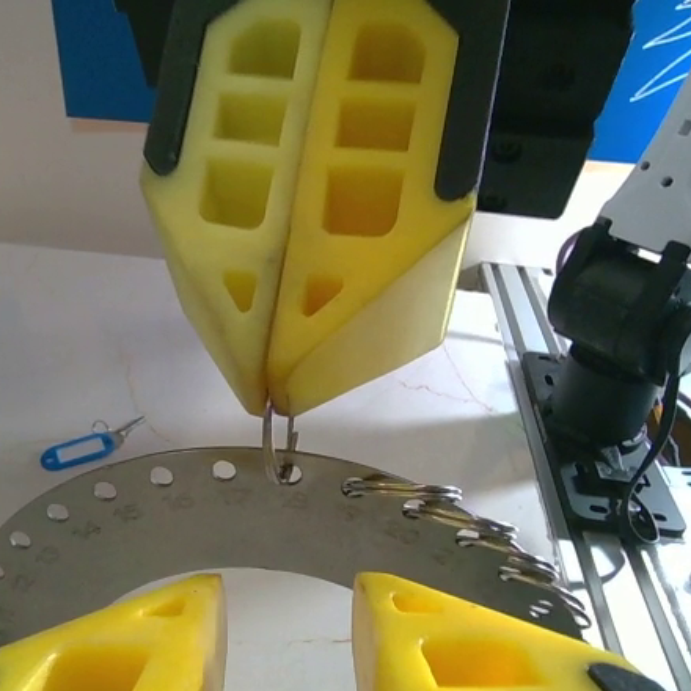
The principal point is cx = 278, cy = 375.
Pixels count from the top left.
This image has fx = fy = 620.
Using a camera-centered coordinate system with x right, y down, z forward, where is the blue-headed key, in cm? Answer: (-12.6, 5.0, 41.6)
